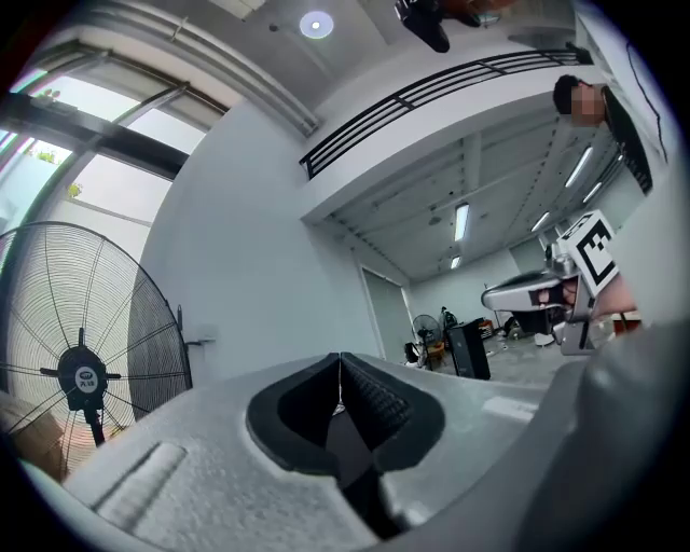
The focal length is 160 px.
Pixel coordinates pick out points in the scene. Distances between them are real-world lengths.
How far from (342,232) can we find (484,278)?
5305mm

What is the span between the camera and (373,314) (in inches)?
89.47

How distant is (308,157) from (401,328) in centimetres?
416.8

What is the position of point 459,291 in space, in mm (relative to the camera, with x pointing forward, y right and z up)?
(4756, 3949, -603)

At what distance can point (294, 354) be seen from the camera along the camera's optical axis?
3.398 feet

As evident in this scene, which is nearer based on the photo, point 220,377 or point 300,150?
point 220,377

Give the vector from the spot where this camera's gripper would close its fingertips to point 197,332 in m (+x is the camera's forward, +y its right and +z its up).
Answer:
(0.496, -0.703, -0.231)

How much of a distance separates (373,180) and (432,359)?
455.9 centimetres

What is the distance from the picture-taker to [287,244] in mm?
1403

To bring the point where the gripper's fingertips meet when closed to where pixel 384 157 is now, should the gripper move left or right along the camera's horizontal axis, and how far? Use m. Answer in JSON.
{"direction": "right", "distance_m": 0.365}

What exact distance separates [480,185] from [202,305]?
10.553 ft

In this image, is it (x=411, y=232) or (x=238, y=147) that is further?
(x=411, y=232)

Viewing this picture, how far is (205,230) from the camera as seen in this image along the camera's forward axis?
31.69 inches

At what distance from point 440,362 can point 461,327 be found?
2139 millimetres

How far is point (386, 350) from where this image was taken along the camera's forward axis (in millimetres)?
2717

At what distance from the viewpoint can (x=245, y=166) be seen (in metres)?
1.251

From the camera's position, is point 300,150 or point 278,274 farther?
point 300,150

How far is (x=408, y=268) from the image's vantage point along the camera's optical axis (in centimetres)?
479.0

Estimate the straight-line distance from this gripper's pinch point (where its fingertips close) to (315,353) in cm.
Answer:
124.4

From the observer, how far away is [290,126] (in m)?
2.479

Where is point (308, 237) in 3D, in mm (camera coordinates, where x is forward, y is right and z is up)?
(1726, -363, 393)

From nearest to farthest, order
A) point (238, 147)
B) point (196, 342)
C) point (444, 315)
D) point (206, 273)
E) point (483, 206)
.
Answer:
point (196, 342) < point (206, 273) < point (238, 147) < point (483, 206) < point (444, 315)

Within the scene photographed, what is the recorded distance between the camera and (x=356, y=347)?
1.676 metres

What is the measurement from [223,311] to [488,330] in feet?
21.340

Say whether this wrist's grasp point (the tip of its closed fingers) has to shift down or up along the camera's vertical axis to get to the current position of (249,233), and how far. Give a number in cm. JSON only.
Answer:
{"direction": "up", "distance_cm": 35.3}

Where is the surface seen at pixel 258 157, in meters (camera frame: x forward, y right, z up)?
(1.450, -0.923, 1.277)

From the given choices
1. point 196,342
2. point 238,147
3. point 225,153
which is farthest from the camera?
point 238,147
